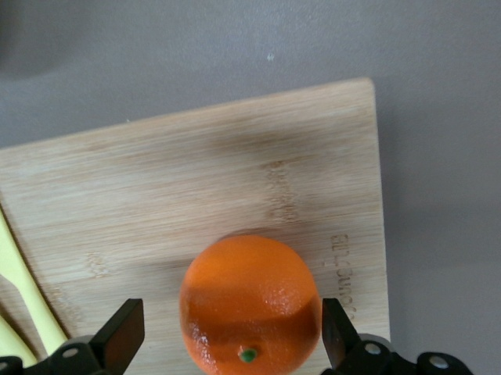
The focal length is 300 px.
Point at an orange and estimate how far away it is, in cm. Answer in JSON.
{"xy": [249, 300], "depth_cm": 13.4}
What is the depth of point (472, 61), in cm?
15.8
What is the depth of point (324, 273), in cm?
18.6
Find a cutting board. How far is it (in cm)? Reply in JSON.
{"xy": [112, 207], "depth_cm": 17.9}
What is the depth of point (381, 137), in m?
0.17
